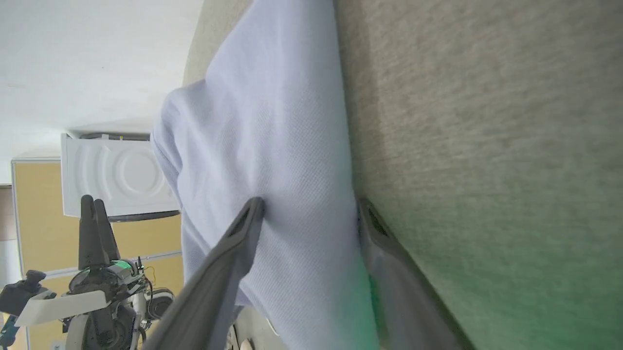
(1) What's the distance to the point at x=87, y=324 from the camera position (cm)?
Solution: 24.2 cm
(2) When you look at this photo, can you tell me which of the two, the point at x=99, y=263 or the point at x=481, y=212, is positioned farther away from the camera that took it?
Solution: The point at x=99, y=263
(3) What's the camera's distance to the point at x=457, y=45 (cm)?
Solution: 6.7 cm
(4) Can you measure the point at x=485, y=140 to the point at x=481, y=212 (cm)?
Solution: 2.0 cm
(5) Depth reading at the point at x=413, y=239 (cm)?
Solution: 8.7 cm
